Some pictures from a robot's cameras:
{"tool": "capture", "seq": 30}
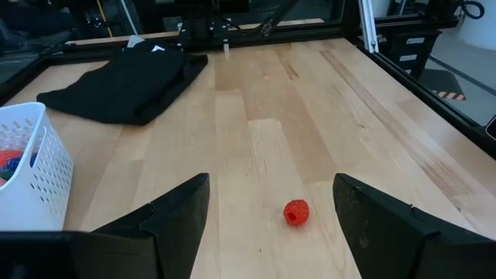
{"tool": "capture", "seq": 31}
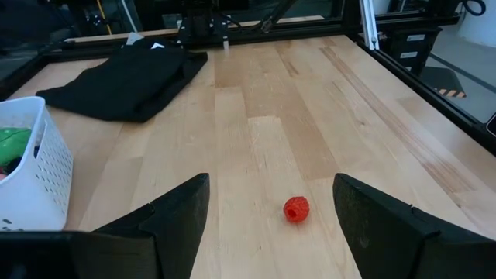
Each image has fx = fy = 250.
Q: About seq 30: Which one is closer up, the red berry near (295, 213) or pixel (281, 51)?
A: the red berry near (295, 213)
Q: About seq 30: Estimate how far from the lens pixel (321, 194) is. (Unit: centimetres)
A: 26.8cm
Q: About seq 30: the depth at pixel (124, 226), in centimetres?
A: 6.2cm
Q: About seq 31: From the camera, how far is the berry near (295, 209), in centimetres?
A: 23.1cm
